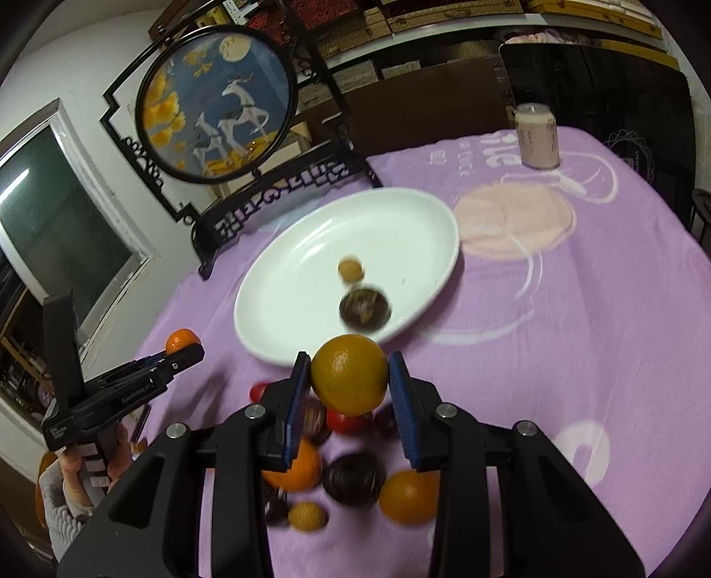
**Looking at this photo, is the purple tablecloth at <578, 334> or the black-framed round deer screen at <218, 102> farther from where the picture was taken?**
black-framed round deer screen

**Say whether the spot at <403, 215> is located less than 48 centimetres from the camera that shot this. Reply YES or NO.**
YES.

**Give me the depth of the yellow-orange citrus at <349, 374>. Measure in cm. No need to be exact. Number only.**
11

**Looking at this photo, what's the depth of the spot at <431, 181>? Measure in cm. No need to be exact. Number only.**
39

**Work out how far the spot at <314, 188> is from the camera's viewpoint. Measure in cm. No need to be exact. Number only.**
53

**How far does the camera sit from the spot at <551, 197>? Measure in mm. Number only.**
251

